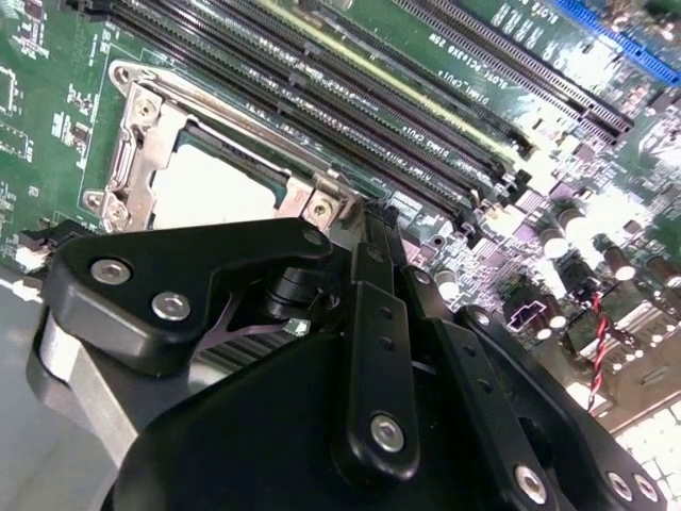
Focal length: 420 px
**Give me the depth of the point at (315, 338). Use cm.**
8.5 centimetres

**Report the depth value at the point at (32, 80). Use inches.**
5.9 inches

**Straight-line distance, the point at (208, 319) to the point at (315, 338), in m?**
0.022 metres

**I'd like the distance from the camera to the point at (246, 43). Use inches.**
5.1 inches

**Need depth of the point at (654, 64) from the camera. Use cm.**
11.1 centimetres

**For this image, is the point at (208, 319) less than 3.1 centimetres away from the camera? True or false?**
False

